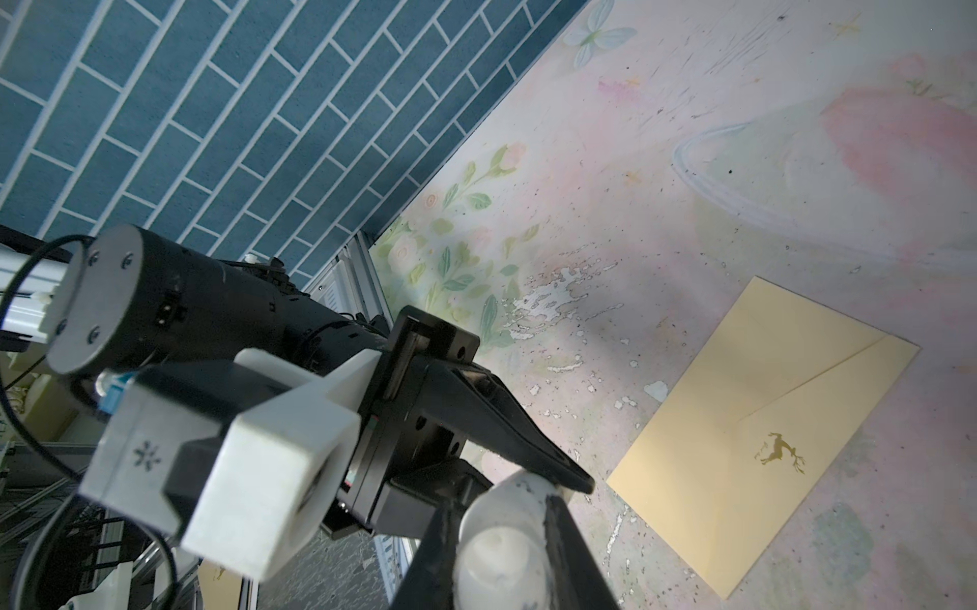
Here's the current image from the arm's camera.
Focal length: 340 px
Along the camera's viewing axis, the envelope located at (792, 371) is 27.9cm out.
